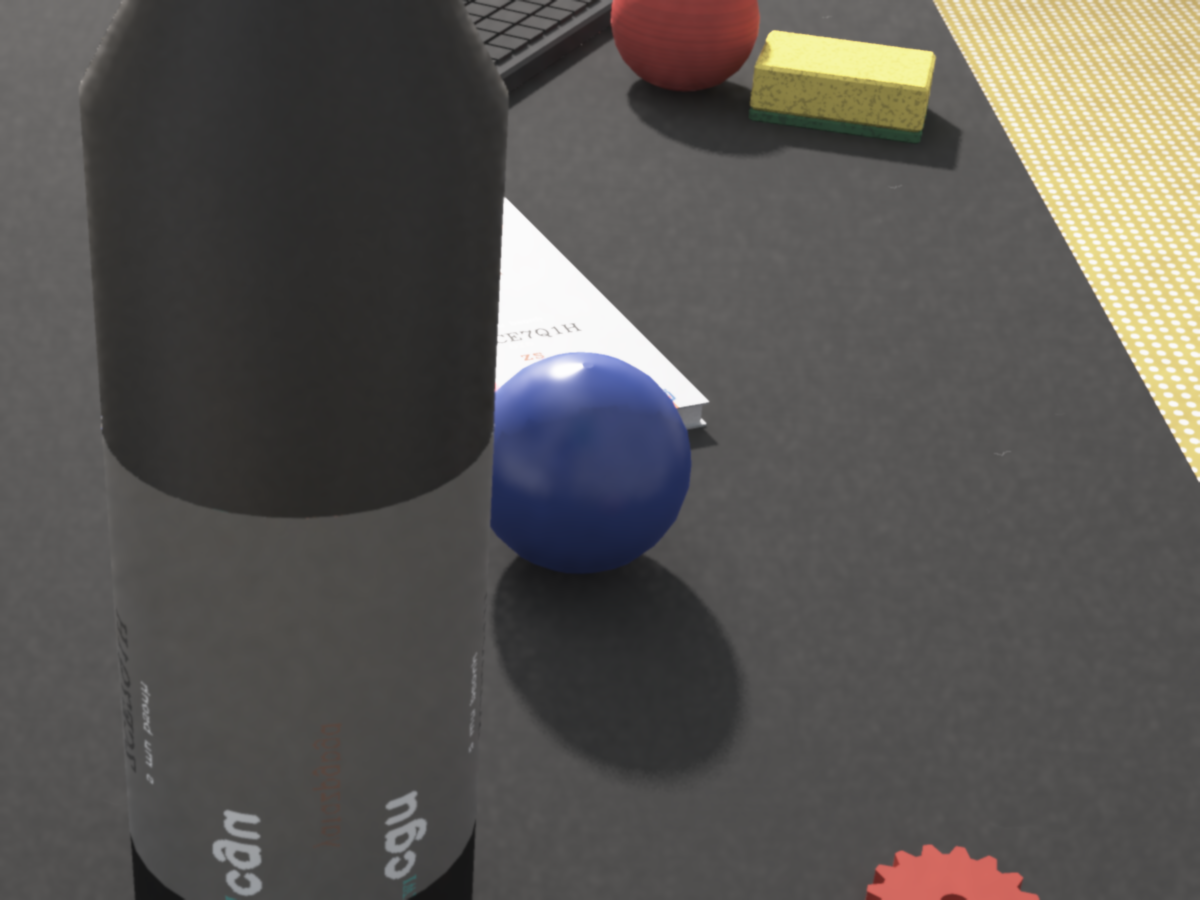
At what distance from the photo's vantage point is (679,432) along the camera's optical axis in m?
0.66

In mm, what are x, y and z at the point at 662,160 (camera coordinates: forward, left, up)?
(1002, -31, 144)

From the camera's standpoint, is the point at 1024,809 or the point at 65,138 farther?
the point at 65,138

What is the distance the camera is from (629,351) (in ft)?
2.63

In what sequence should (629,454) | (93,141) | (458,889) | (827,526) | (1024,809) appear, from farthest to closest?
(827,526) > (629,454) > (1024,809) > (458,889) > (93,141)

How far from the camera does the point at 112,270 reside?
40.7cm

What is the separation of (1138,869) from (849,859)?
83 mm

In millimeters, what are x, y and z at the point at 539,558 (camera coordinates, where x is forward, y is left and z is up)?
(659, 20, -36)

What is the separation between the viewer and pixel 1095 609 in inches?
27.00

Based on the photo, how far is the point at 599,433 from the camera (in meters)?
0.64

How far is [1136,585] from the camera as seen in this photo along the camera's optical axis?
700 mm

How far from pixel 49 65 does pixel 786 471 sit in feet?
1.70

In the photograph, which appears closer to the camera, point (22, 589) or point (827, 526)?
point (22, 589)

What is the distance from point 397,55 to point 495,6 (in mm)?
770

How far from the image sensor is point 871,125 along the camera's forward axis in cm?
104.4

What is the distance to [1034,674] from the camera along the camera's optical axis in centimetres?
65.1

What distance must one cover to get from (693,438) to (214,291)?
39.1cm
